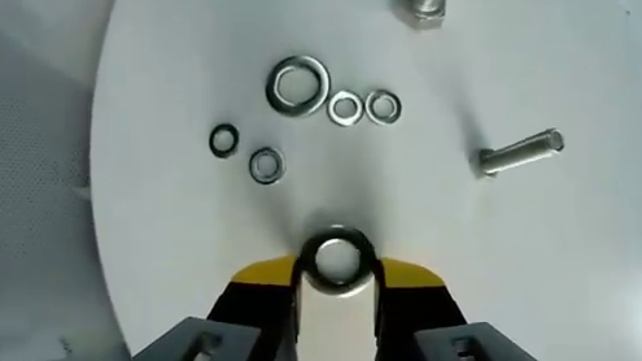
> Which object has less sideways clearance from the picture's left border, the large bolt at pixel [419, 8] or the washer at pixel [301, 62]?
the washer
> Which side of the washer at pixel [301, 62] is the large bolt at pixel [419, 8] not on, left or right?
left
